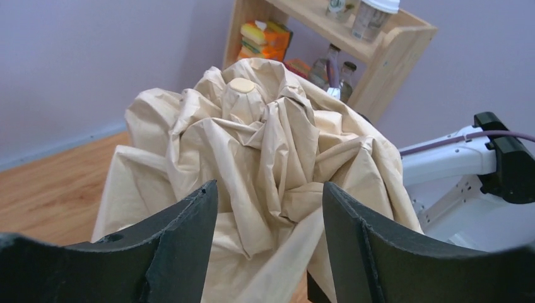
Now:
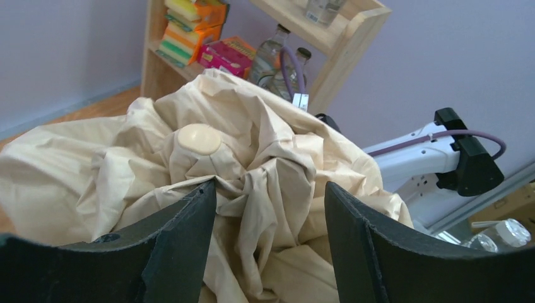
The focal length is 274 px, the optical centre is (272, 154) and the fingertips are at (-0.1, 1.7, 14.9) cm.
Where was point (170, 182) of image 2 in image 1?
[221, 118]
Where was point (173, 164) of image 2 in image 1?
[225, 101]
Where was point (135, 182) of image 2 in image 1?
[200, 109]
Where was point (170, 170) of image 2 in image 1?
[222, 108]
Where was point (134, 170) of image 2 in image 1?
[200, 103]
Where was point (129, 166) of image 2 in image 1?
[198, 100]
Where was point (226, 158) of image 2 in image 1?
[256, 98]
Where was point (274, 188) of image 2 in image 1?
[284, 117]
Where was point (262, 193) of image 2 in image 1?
[275, 116]
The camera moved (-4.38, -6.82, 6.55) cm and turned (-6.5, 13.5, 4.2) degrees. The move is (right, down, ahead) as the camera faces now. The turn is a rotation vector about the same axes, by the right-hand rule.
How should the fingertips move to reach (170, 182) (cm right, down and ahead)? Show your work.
In image 1: (221, 118)
Lens distortion: small
Corrected for the turn = (221, 118) rotated by (6.5, -13.5, -4.2) degrees = (144, 88)
Parallax in y = 88 - 182 = -94 px
Pixels from centre = 88 - 154 = -66 px
Depth = (focal length * move down - pixels from centre * move ahead) / parallax = (274 * (-6.82) - (-66) * 6.55) / (-94) = (-1868.68 - (-432.3)) / (-94) = -1436.38 / (-94) = 15.3 cm
Right of the camera = (x - centre x) * depth / focal length = (170 - 272) * 15.3 / 274 = -5.7 cm
Down from the camera = (y - centre y) * depth / focal length = (182 - 154) * 15.3 / 274 = 1.6 cm
Offset = (right, down, depth) - fingertips = (-5.7, 1.6, 15.3) - (-0.1, 1.7, 14.9) = (-5.6, -0.1, 0.4) cm
Between the fingers? no
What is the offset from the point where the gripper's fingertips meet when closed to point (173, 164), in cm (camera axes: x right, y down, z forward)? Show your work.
In image 1: (225, 101)
Lens distortion: small
Corrected for the turn = (225, 101) rotated by (6.5, -13.5, -4.2) degrees = (146, 69)
Parallax in y = 69 - 164 = -95 px
Pixels from centre = 69 - 154 = -85 px
Depth = (focal length * move down - pixels from centre * move ahead) / parallax = (274 * (-6.82) - (-85) * 6.55) / (-95) = (-1868.68 - (-556.75)) / (-95) = -1311.93 / (-95) = 13.8 cm
Right of the camera = (x - centre x) * depth / focal length = (173 - 272) * 13.8 / 274 = -5.0 cm
Down from the camera = (y - centre y) * depth / focal length = (164 - 154) * 13.8 / 274 = 0.5 cm
Offset = (right, down, depth) - fingertips = (-5.0, 0.5, 13.8) - (-0.1, 1.7, 14.9) = (-4.9, -1.2, -1.1) cm
Between the fingers? maybe
